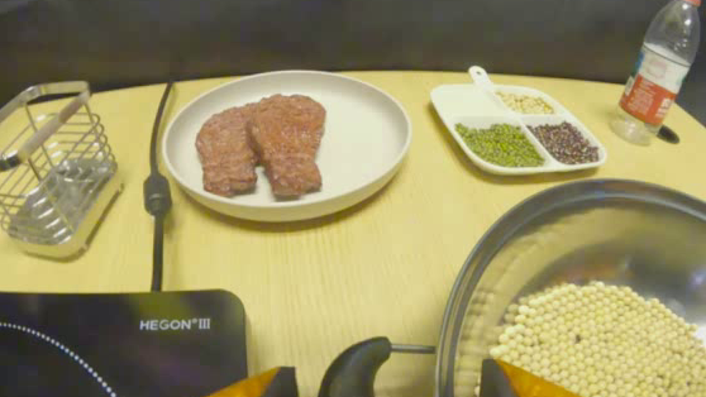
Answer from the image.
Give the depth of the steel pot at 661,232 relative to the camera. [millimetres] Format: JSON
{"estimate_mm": 207}
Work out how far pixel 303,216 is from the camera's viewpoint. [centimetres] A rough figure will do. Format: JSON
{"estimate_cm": 27}
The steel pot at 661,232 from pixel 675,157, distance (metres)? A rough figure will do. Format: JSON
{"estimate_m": 0.29}
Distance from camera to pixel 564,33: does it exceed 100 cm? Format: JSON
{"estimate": false}
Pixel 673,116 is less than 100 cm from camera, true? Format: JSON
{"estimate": true}
